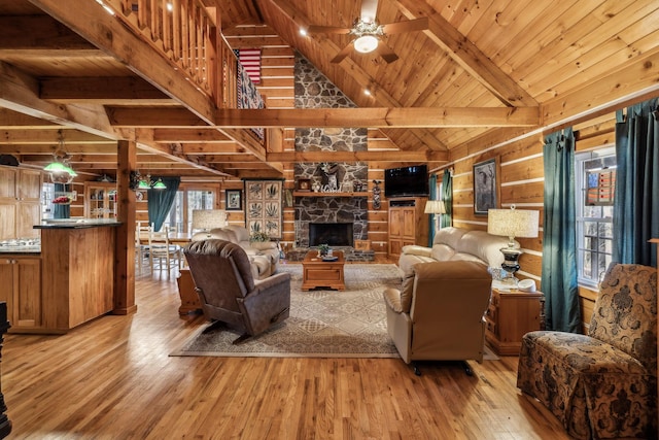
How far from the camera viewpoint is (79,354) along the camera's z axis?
2990mm

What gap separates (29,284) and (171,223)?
5.97 metres

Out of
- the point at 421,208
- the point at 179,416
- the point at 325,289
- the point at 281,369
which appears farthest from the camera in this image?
the point at 421,208

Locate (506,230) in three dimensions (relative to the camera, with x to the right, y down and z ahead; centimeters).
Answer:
(186, 11, 328)

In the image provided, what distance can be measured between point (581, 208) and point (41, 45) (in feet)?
15.7

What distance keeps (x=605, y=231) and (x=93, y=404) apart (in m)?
4.68

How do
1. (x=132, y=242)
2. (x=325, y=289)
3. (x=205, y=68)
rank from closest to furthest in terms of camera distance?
(x=205, y=68) → (x=132, y=242) → (x=325, y=289)

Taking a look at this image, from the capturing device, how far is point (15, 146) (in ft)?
17.9

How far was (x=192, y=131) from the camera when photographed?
4.52 m

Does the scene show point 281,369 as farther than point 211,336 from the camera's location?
No

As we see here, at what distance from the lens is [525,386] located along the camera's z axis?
234 centimetres

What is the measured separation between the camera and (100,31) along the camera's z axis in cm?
180

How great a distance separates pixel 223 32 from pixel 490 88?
784 cm

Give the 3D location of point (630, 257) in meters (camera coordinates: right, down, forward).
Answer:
(2.37, 0.29, 2.45)

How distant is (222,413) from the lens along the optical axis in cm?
214

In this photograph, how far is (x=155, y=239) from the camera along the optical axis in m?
6.44

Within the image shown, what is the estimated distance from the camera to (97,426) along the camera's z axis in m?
2.02

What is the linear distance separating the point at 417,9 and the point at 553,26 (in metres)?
1.44

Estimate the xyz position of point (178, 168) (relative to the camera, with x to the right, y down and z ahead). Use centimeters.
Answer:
(-394, -135, 812)

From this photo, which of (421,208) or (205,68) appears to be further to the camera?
(421,208)

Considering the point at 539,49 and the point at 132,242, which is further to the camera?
the point at 132,242

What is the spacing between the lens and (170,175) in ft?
29.1

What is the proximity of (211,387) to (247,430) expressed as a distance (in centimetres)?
61
